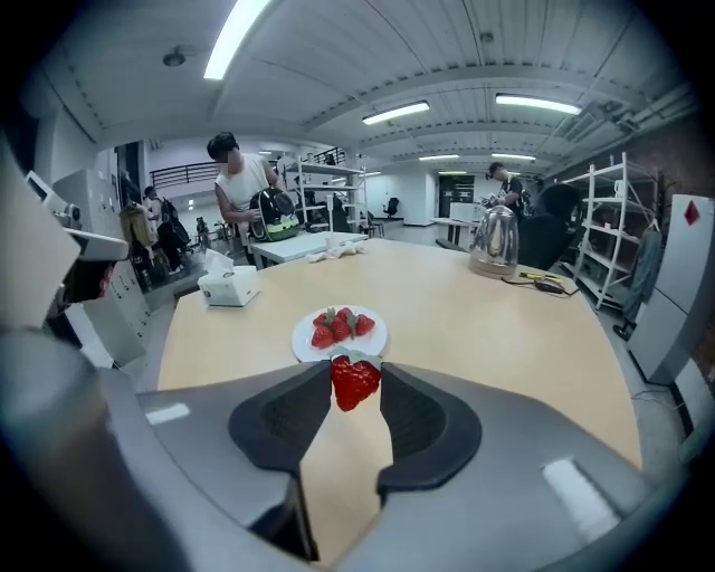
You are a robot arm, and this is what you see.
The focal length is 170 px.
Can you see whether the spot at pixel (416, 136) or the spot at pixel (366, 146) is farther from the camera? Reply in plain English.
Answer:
Given the spot at pixel (416, 136) and the spot at pixel (366, 146), the farther one from the lens is the spot at pixel (366, 146).
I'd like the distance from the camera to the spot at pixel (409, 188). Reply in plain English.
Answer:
The camera depth at the spot at pixel (409, 188) is 5.05 m.
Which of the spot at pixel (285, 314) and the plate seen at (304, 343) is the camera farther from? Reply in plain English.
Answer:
Depth comparison of the spot at pixel (285, 314) and the plate seen at (304, 343): the farther is the spot at pixel (285, 314).
